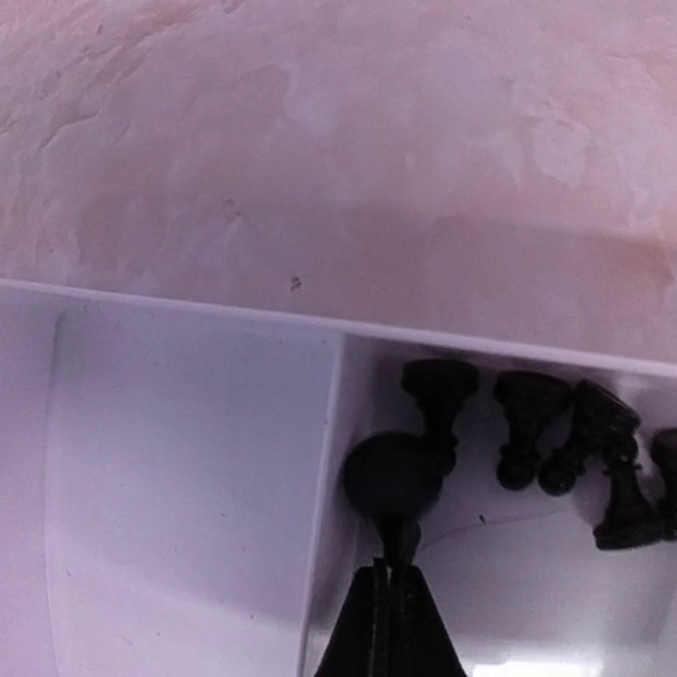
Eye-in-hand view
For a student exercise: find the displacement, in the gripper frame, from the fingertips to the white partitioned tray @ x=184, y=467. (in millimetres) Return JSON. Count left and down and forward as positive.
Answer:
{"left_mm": 52, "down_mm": -4, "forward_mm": 31}
